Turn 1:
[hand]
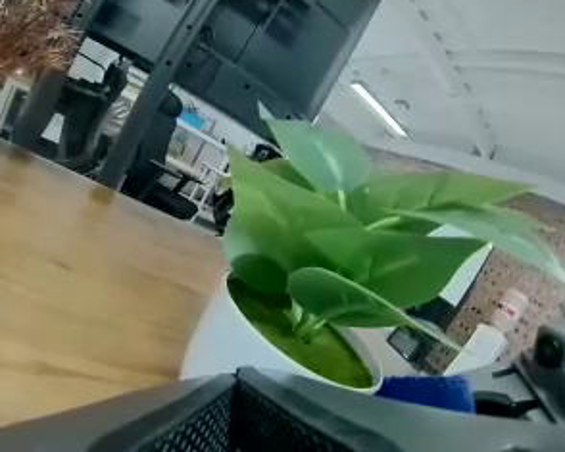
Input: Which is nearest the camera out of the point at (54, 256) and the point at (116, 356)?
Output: point at (116, 356)
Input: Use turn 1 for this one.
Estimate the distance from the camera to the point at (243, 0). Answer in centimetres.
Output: 65.9
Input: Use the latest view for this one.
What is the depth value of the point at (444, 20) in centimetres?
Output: 232.8
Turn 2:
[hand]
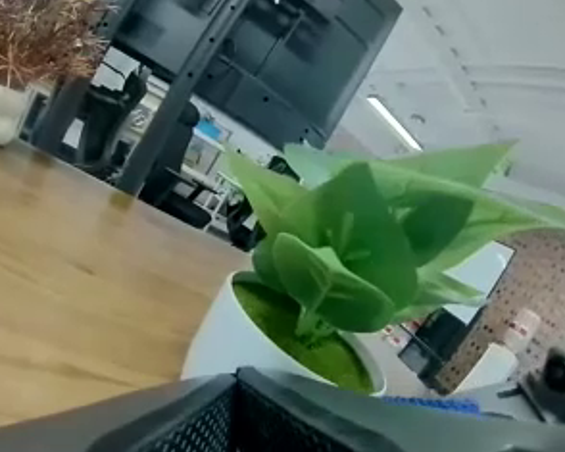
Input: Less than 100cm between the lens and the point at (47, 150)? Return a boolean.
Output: true
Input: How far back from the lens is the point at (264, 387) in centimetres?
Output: 9.1
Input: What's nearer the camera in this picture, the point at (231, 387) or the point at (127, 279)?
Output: point at (231, 387)
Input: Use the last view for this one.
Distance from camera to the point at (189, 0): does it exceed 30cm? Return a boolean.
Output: true
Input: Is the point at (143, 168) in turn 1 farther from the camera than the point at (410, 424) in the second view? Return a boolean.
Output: true
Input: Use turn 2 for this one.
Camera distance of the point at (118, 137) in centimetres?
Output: 154.3
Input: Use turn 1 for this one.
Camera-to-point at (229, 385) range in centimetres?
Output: 9.5
